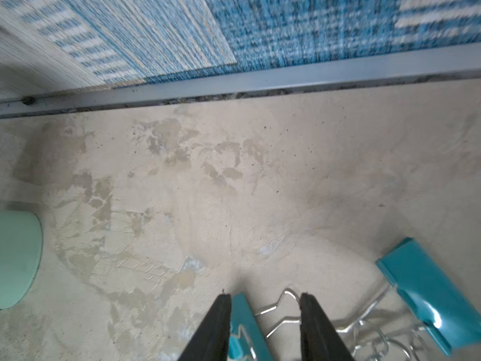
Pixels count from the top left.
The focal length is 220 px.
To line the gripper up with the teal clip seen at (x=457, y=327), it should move 0.096 metres right and 0.020 metres down.
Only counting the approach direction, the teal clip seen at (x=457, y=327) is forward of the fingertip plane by 0.006 metres.
